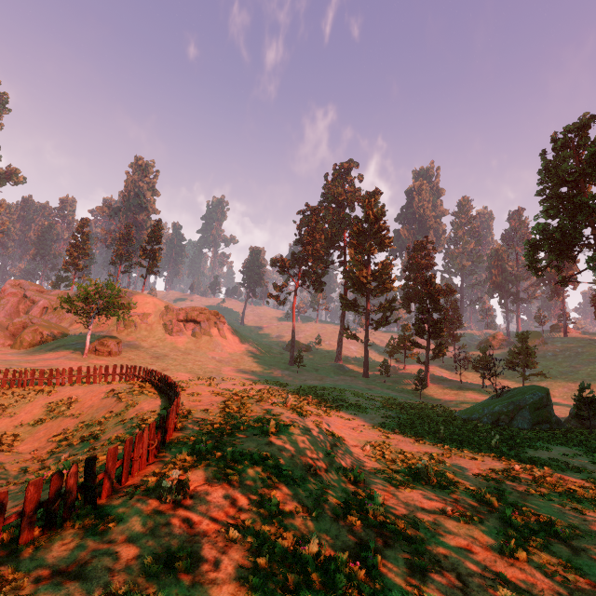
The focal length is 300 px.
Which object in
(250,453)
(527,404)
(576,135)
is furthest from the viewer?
(576,135)

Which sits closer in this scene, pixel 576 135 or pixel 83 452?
pixel 83 452

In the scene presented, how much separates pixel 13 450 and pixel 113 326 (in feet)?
134

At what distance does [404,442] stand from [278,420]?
7.87 metres

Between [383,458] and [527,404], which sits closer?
[383,458]

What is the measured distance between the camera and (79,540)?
6262 millimetres

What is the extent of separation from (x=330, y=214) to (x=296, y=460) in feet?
174

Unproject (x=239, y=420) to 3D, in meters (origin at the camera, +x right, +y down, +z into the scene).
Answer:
(-2.66, 5.60, 13.62)

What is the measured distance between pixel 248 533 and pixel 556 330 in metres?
88.1

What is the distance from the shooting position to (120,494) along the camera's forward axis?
7.82 metres

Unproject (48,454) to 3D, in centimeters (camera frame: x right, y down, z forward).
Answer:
(-1180, 743, 1412)

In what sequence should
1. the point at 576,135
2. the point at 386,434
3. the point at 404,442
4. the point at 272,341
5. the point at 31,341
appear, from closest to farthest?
the point at 404,442, the point at 386,434, the point at 576,135, the point at 31,341, the point at 272,341

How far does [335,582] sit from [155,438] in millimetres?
6871

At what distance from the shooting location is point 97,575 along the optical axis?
5.32 metres

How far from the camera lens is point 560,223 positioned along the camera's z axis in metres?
30.4

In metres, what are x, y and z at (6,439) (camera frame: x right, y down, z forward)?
(-15.71, 7.59, 16.03)

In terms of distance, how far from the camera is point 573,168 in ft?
93.2

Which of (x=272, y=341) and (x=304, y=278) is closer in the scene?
(x=304, y=278)

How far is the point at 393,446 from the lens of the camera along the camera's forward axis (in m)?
15.6

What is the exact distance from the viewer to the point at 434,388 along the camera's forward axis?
4162cm

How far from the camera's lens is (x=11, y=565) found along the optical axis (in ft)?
17.8

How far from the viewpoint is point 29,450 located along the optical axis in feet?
48.8

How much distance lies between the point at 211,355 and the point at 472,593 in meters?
45.8
